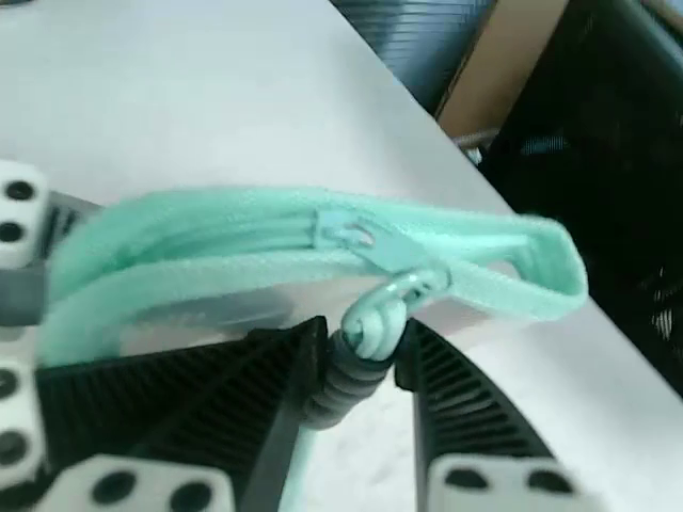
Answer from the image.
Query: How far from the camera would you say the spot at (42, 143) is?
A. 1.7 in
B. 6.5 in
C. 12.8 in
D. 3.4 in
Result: C.
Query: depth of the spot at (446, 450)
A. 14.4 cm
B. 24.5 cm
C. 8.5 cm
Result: C.
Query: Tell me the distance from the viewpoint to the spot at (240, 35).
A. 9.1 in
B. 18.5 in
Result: B.
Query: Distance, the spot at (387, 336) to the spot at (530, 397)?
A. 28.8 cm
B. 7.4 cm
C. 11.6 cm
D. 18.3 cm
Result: A.
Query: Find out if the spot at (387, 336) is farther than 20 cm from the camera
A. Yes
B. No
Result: B.
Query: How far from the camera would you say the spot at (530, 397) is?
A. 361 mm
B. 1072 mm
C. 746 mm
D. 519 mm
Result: A.
